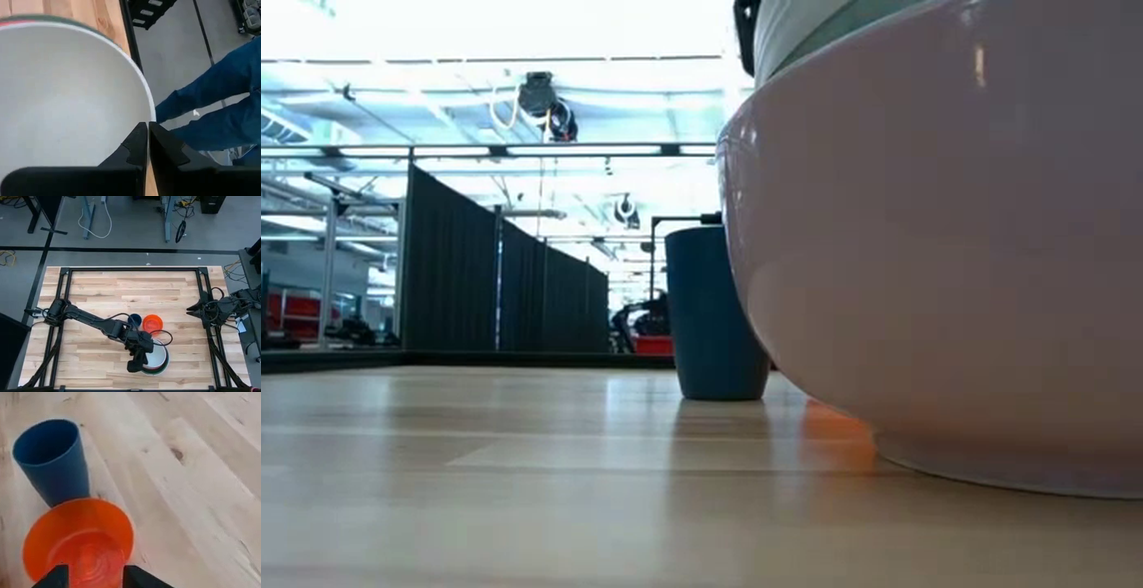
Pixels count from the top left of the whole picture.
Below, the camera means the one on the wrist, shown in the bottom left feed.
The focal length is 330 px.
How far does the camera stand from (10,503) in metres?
0.447

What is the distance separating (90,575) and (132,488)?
133 millimetres

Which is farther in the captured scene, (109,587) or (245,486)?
(245,486)

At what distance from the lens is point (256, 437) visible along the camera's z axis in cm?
45.9

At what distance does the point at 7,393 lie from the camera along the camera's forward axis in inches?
26.60

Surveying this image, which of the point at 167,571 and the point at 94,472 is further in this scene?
the point at 94,472

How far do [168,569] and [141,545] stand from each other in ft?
0.138

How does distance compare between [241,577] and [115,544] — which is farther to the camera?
[115,544]

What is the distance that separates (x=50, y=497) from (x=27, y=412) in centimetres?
28.9

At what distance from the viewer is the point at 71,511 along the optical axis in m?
0.374

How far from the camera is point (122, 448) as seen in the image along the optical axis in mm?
488

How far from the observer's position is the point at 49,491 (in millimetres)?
376

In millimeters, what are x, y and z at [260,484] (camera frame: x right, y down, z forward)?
(143, -5, 406)

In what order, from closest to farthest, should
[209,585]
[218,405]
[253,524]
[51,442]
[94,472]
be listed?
[209,585] → [253,524] → [51,442] → [94,472] → [218,405]

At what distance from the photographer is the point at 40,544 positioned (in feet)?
1.166

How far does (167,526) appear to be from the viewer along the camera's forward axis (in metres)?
0.382

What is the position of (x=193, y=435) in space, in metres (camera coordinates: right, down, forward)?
(0.082, -0.073, 0.483)

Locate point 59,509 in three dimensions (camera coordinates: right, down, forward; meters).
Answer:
(-0.081, 0.022, 0.367)

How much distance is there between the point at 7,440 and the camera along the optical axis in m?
0.556

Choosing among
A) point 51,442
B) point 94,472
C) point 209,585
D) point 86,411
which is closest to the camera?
point 209,585

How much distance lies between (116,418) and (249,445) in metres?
0.200

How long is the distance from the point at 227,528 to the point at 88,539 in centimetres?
15.1

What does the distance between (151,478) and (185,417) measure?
12.6 centimetres
